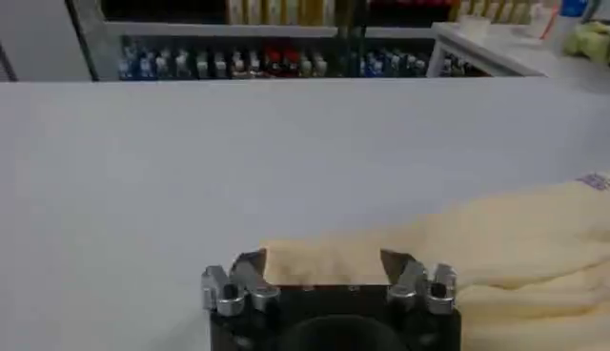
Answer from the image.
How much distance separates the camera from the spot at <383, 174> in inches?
Roughly 15.1in
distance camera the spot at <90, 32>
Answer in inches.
Roughly 41.7in
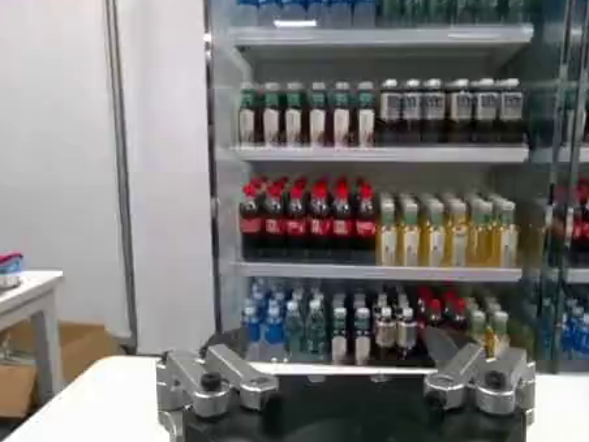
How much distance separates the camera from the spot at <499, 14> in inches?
Roughly 48.9in
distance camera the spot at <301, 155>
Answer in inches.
Roughly 51.3in
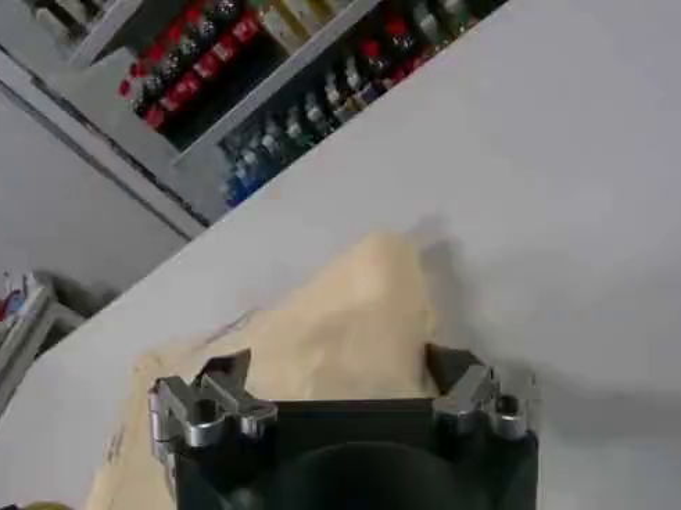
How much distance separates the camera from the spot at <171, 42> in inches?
Roughly 45.9in
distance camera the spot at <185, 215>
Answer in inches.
Roughly 85.9in
